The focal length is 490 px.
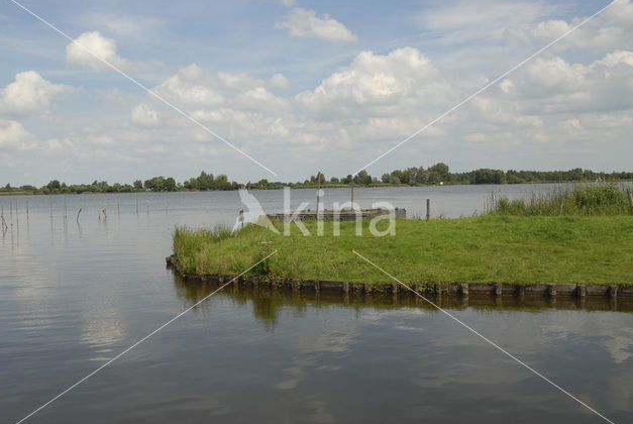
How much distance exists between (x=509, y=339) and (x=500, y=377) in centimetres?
243

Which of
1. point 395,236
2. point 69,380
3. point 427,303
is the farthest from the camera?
point 395,236

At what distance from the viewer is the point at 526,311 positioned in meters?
14.6

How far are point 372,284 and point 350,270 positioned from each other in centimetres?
152

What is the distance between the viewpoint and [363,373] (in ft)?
34.5

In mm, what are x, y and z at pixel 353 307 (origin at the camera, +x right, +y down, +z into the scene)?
(1211, 3098, 15770)

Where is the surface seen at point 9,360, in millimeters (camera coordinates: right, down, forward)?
(-7311, 3550, 11555)

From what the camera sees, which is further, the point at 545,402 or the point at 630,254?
the point at 630,254

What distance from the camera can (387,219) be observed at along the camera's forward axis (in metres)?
27.3

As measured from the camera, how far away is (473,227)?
22334mm

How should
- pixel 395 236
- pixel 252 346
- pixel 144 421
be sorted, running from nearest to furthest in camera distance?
pixel 144 421 → pixel 252 346 → pixel 395 236

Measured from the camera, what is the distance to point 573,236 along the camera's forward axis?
20156 millimetres

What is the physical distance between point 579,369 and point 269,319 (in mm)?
8436

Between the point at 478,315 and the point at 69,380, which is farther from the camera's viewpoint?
the point at 478,315

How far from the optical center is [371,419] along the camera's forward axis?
8.53 m

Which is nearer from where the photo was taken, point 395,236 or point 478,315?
point 478,315

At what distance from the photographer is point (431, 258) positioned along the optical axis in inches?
751

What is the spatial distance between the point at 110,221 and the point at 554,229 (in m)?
54.7

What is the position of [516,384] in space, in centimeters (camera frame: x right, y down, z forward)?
(399, 344, 971)

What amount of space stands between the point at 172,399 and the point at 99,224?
52.7 metres

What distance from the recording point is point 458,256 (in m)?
19.1

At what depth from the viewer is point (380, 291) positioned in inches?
671

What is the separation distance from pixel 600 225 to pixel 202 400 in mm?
18932
